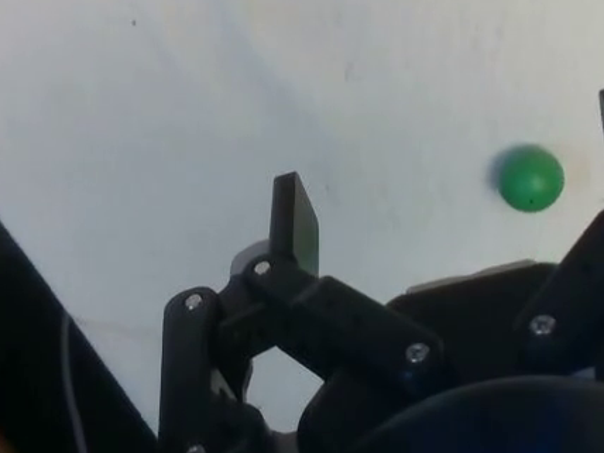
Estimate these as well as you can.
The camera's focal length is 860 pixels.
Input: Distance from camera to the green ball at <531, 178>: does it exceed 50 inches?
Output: no
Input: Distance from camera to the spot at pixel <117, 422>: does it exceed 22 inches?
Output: yes
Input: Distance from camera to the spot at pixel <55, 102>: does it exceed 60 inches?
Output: no
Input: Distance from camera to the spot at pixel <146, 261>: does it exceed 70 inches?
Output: no
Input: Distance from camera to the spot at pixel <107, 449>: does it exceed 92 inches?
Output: no
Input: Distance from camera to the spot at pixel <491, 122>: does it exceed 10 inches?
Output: yes
